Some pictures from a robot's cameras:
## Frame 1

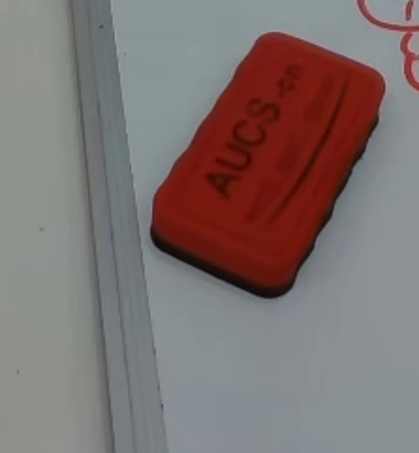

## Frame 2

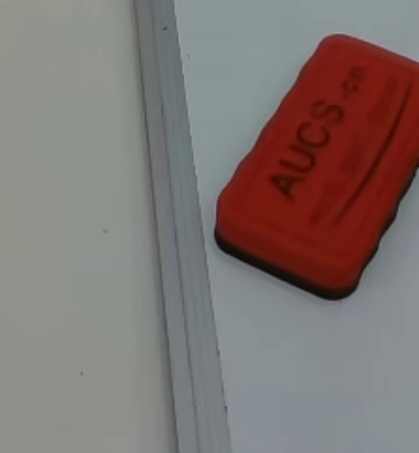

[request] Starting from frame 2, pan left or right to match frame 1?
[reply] Right.
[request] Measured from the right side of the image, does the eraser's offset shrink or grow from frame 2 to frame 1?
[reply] Grow.
